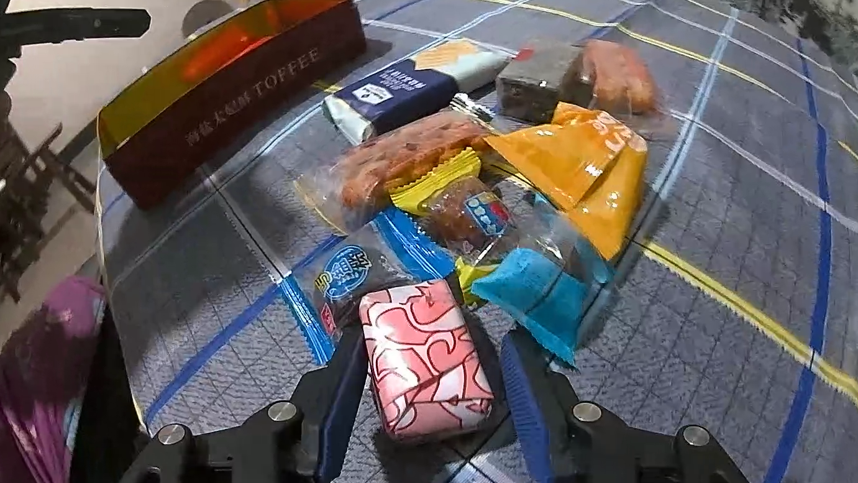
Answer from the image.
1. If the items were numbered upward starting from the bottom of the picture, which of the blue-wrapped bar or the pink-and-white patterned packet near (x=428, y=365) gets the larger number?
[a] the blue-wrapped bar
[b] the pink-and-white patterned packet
[a] the blue-wrapped bar
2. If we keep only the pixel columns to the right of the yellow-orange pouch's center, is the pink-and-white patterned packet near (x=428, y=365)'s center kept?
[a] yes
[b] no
[b] no
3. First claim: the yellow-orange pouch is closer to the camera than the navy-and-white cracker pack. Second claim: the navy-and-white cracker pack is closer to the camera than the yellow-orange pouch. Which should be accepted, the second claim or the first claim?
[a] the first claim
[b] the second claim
[a] the first claim
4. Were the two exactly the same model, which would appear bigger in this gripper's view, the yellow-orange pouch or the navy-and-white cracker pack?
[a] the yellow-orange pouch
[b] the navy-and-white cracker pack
[a] the yellow-orange pouch
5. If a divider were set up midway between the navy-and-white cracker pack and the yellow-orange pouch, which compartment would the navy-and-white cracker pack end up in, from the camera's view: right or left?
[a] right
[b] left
[b] left
